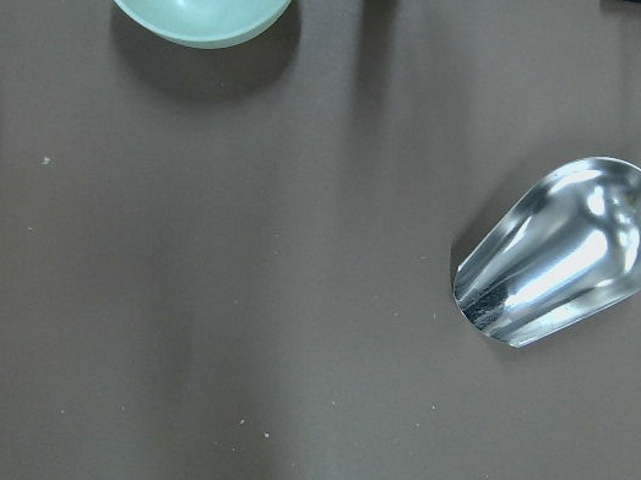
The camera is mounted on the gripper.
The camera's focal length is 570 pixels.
<question>distance camera the surface at (423,38)
Answer in cm.</question>
<answer>40.9 cm.</answer>
<question>What's the depth of the surface at (134,15) in this frame? Answer in cm.</question>
<answer>It's about 35.8 cm away.</answer>
<question>I want to know how far the surface at (253,408) is from the camera. Answer in cm.</question>
<answer>Maybe 39.5 cm.</answer>
<question>If you measured straight from the surface at (119,136) to the surface at (134,15) with a ruler, what would you get? Answer in cm.</question>
<answer>About 8.6 cm apart.</answer>
<question>In this picture, how far from the camera is the surface at (119,136)? Answer in cm.</question>
<answer>Roughly 40.5 cm.</answer>
<question>What is the depth value of the surface at (232,326)? Answer in cm.</question>
<answer>The depth is 39.8 cm.</answer>
